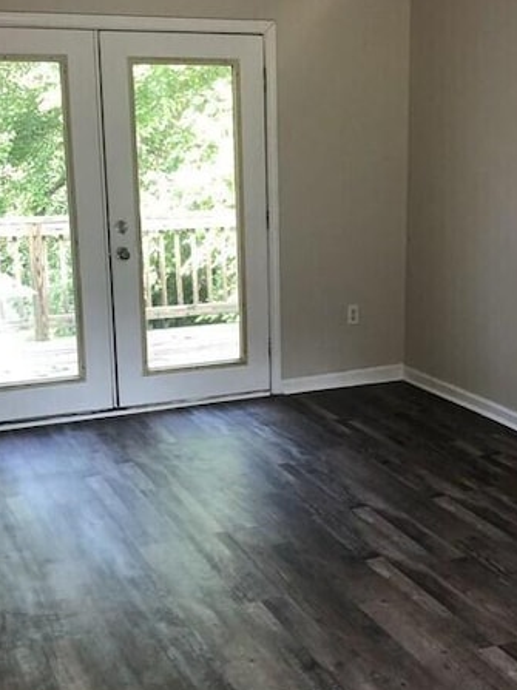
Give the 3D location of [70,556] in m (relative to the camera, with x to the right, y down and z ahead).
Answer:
(-0.70, 0.79, 3.85)

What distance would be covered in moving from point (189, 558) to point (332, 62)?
10.2ft

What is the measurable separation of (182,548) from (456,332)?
2.41 m

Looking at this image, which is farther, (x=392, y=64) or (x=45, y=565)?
(x=392, y=64)

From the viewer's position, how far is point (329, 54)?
5.66 meters

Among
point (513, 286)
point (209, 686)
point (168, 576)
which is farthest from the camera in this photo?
point (513, 286)

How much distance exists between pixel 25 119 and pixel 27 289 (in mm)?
843

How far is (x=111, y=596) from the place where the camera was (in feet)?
11.5

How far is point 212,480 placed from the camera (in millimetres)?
4582

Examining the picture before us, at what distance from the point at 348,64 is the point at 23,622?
3.65 m

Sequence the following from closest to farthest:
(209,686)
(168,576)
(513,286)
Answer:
(209,686) → (168,576) → (513,286)

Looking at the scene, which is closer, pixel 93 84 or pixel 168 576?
pixel 168 576

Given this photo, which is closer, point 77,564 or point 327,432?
point 77,564

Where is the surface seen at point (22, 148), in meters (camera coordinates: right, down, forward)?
(-1.15, -0.96, 5.17)

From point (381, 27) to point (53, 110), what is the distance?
6.23 ft

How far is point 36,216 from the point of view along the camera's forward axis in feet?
17.2

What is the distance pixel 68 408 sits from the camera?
18.1 ft

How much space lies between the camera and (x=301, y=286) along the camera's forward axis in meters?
5.88

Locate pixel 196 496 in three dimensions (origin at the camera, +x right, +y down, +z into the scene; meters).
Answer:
(-0.26, 0.65, 4.40)

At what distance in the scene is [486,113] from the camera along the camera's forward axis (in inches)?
204

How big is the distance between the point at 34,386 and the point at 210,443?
3.39ft

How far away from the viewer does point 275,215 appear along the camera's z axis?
5.70 metres

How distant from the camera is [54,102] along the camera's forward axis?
17.0ft
